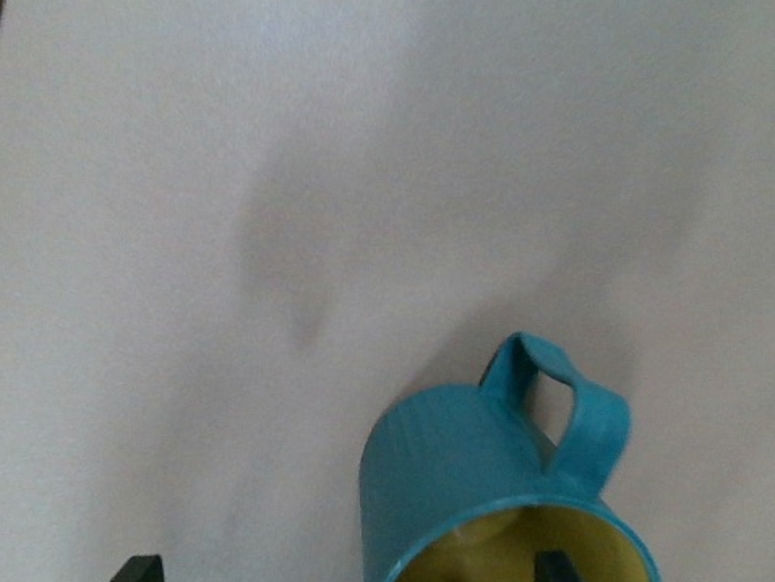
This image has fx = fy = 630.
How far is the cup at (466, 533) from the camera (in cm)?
16.2
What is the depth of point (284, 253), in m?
0.225
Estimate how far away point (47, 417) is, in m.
0.230
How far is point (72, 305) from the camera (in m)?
0.221
